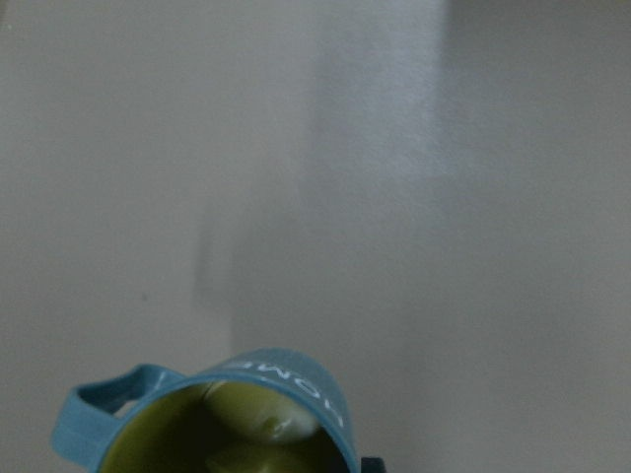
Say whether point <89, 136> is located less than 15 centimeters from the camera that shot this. Nope.
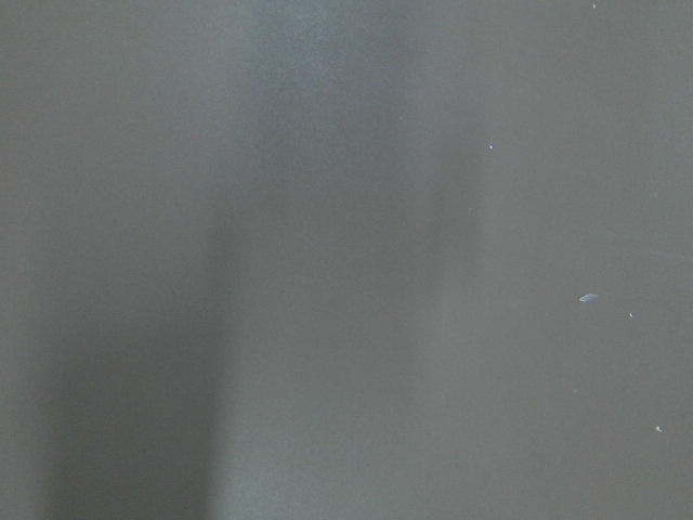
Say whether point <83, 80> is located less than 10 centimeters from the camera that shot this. Nope.
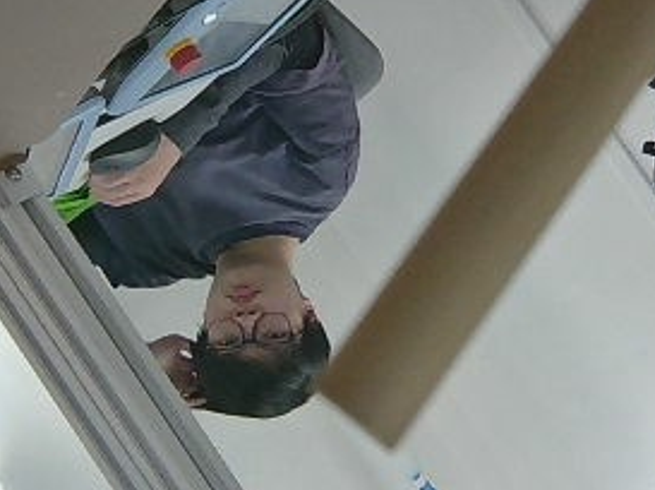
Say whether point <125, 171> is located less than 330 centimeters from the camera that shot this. Yep.
